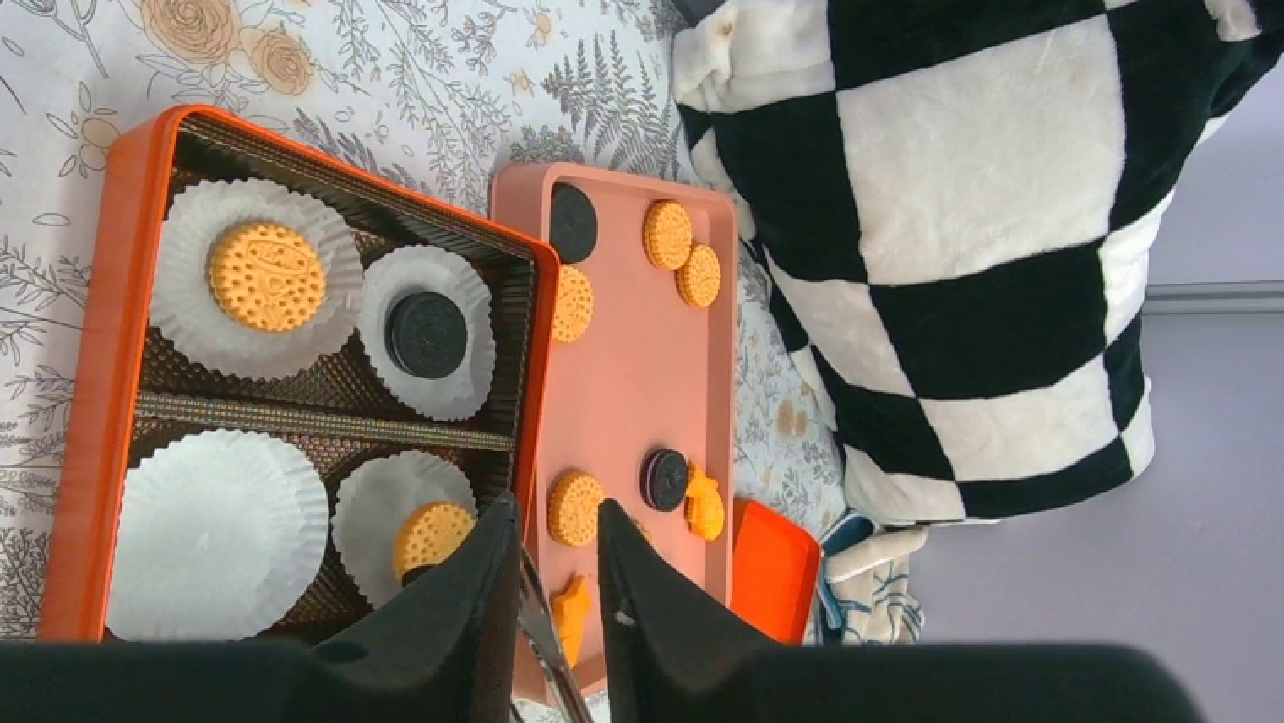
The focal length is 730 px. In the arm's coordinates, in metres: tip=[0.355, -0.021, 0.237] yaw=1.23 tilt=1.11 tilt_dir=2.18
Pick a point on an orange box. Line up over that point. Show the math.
Orange box: at (152, 397)
Going straight down, the gripper lands at: (159, 438)
Offset right in the picture ≈ -0.015 m
Offset up in the picture ≈ 0.018 m
Picture right, in the arm's axes = (cos(yaw), sin(yaw)) = (cos(1.23), sin(1.23)) = (0.334, 0.942)
Picture up, in the arm's axes = (-sin(yaw), cos(yaw)) = (-0.942, 0.334)
Move = offset right · picture right + offset up · picture up = -0.015 · (0.334, 0.942) + 0.018 · (-0.942, 0.334) = (-0.022, -0.008) m
Goal = tip + move = (0.355, -0.021) + (-0.022, -0.008) = (0.333, -0.029) m
Length of the move = √((-0.022)² + (-0.008)²) = 0.023 m
Lined up already (within 0.02 m)? 0.023 ≥ 0.02, so no
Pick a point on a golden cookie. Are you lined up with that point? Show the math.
Golden cookie: at (266, 271)
Going straight down, the gripper lands at: (159, 438)
Offset right in the picture ≈ 0.043 m
Offset up in the picture ≈ 0.070 m
Picture right, in the arm's axes = (cos(yaw), sin(yaw)) = (cos(1.23), sin(1.23)) = (0.334, 0.942)
Picture up, in the arm's axes = (-sin(yaw), cos(yaw)) = (-0.942, 0.334)
Move = offset right · picture right + offset up · picture up = 0.043 · (0.334, 0.942) + 0.070 · (-0.942, 0.334) = (-0.052, 0.064) m
Goal = tip + move = (0.355, -0.021) + (-0.052, 0.064) = (0.303, 0.043) m
Length of the move = √((-0.052)² + 0.064²) = 0.082 m
Lined up (within 0.02 m)? 0.082 ≥ 0.02, so no
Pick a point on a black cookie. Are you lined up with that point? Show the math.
Black cookie: at (426, 330)
Going straight down, the gripper lands at: (159, 438)
Offset right in the picture ≈ 0.128 m
Offset up in the picture ≈ 0.049 m
Picture right, in the arm's axes = (cos(yaw), sin(yaw)) = (cos(1.23), sin(1.23)) = (0.334, 0.942)
Picture up, in the arm's axes = (-sin(yaw), cos(yaw)) = (-0.942, 0.334)
Move = offset right · picture right + offset up · picture up = 0.128 · (0.334, 0.942) + 0.049 · (-0.942, 0.334) = (-0.003, 0.137) m
Goal = tip + move = (0.355, -0.021) + (-0.003, 0.137) = (0.352, 0.116) m
Length of the move = √((-0.003)² + 0.137²) = 0.137 m
Lined up (within 0.02 m)? 0.137 ≥ 0.02, so no
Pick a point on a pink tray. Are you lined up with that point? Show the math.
Pink tray: at (639, 380)
Going straight down, the gripper lands at: (159, 438)
Offset right in the picture ≈ 0.321 m
Offset up in the picture ≈ 0.020 m
Picture right, in the arm's axes = (cos(yaw), sin(yaw)) = (cos(1.23), sin(1.23)) = (0.334, 0.942)
Picture up, in the arm's axes = (-sin(yaw), cos(yaw)) = (-0.942, 0.334)
Move = offset right · picture right + offset up · picture up = 0.321 · (0.334, 0.942) + 0.020 · (-0.942, 0.334) = (0.088, 0.309) m
Goal = tip + move = (0.355, -0.021) + (0.088, 0.309) = (0.443, 0.288) m
Length of the move = √(0.088² + 0.309²) = 0.321 m
Lined up (within 0.02 m)? 0.321 ≥ 0.02, so no
